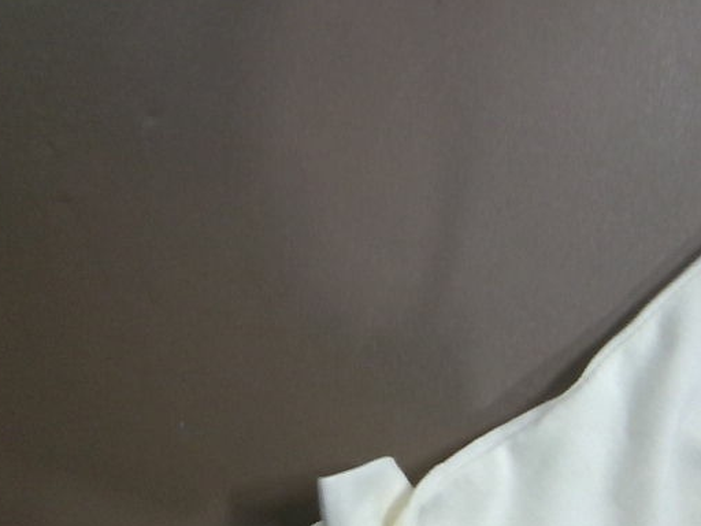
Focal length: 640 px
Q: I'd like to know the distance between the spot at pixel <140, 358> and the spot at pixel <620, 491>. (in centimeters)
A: 13.5 cm
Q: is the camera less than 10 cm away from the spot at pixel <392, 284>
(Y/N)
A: N
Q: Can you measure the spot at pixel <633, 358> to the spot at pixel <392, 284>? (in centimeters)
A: 7.0 cm
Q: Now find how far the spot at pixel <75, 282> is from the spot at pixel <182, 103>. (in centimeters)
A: 5.8 cm
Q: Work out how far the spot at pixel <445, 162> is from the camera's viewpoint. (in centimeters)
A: 18.2 cm
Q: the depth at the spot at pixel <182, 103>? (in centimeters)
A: 17.9 cm
